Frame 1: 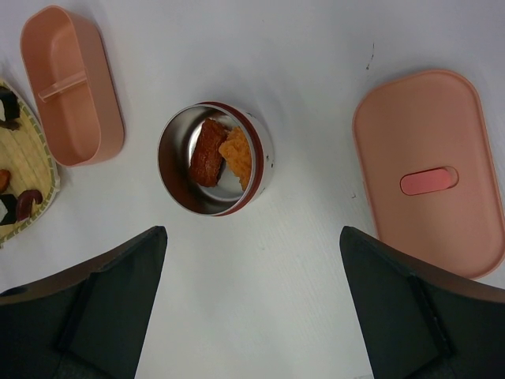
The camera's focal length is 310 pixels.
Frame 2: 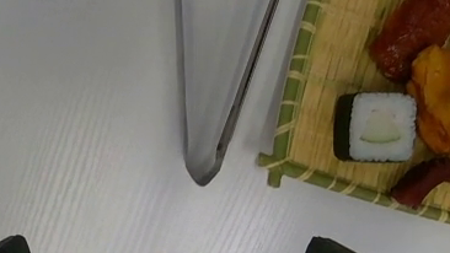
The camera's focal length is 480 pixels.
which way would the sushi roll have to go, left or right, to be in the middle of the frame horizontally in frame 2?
left
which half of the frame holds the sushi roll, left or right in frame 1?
left
